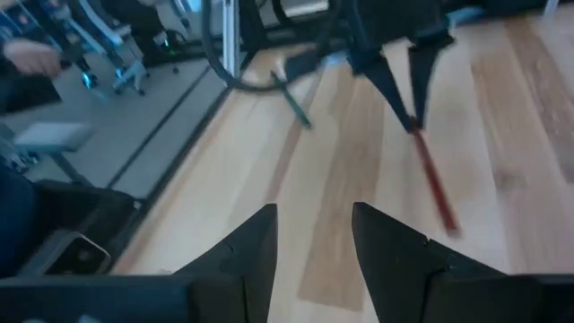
> How much is the distance from the surface at [272, 184] to the surface at [69, 293]? Roughly is fine.
26cm
> From where the camera sits, does the surface at [272, 184] lie nearer than the surface at [69, 293]?
Nope
> Could you work out the distance between the surface at [115, 80] and the surface at [476, 38]? Roughly is fine.
346cm
